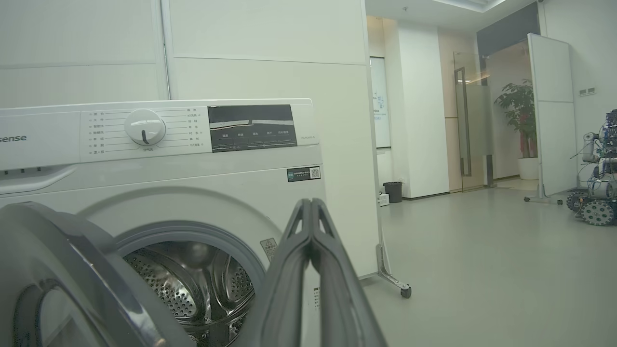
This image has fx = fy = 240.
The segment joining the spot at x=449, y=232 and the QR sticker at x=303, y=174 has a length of 203.3 centimeters.
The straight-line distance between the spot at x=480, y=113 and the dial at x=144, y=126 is 431.8 centimeters.
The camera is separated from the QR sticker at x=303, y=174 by 40.6 centimeters.
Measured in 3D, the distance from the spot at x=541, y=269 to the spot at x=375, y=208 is 98.4 centimeters.
